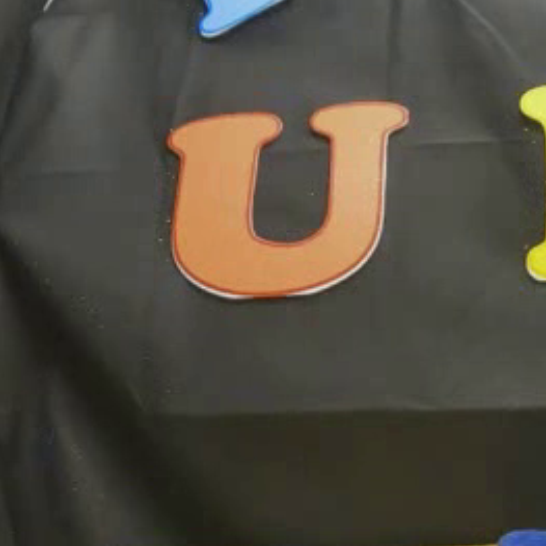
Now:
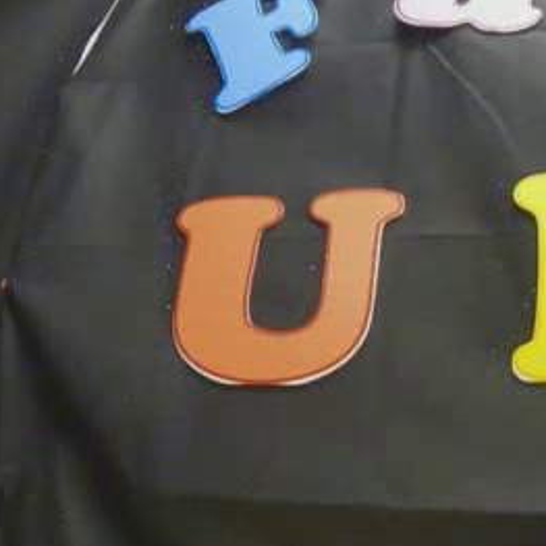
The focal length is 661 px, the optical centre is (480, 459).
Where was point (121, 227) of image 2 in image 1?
[107, 152]
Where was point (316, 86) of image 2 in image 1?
[307, 8]
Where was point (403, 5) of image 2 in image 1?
out of view
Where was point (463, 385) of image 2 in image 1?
[479, 286]
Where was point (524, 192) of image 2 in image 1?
[529, 102]
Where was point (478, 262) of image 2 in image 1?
[487, 169]
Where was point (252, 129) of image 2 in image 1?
[242, 51]
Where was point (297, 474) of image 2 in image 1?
[315, 386]
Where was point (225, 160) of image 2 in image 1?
[215, 82]
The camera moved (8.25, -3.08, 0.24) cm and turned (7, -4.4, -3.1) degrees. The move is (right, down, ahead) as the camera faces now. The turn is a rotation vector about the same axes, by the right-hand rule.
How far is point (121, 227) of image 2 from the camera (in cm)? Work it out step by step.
In image 1: (107, 152)
Lens distortion: too large to triangulate
Depth by eye ≈ 75.8 cm
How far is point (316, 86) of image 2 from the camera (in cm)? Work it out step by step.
In image 1: (307, 8)
Lens distortion: too large to triangulate
Depth by eye ≈ 76.4 cm
